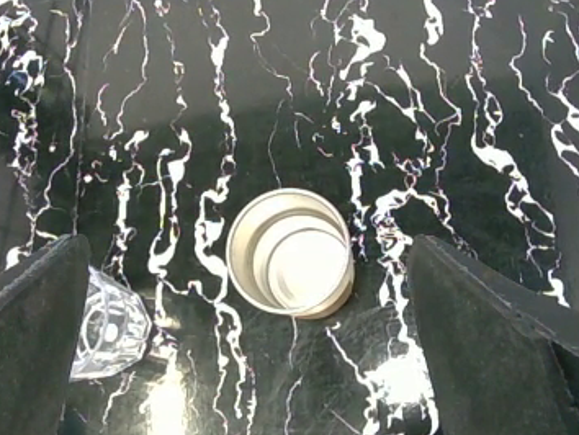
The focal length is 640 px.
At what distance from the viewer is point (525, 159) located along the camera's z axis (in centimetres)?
46.5

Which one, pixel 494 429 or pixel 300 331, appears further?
pixel 300 331

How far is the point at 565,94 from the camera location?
471mm

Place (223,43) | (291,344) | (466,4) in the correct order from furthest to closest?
1. (223,43)
2. (466,4)
3. (291,344)

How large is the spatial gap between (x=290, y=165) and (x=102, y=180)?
16.1cm

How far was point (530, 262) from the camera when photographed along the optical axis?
44.7 centimetres

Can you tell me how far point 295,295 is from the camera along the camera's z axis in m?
0.47

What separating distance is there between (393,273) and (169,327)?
0.564 ft

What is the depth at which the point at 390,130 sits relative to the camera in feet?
1.61

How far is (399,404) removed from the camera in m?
0.44

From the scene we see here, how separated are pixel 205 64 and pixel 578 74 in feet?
0.96

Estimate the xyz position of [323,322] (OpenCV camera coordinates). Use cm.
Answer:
(2.3, 7.4, 46.6)

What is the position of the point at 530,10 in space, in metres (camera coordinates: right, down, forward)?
(0.186, -0.160, 0.492)

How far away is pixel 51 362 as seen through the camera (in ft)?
0.41

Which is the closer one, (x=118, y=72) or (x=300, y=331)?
(x=300, y=331)

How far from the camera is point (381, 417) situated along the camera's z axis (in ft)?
1.45

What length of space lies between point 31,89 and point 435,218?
1.238 ft

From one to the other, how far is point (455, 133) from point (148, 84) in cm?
26.1

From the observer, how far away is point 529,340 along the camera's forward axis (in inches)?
3.55

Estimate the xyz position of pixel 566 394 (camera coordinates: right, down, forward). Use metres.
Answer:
(0.033, 0.021, 0.080)

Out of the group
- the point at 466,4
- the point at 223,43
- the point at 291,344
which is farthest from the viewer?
the point at 223,43

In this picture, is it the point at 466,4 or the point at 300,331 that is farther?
the point at 466,4

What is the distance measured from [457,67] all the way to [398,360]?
8.80 inches
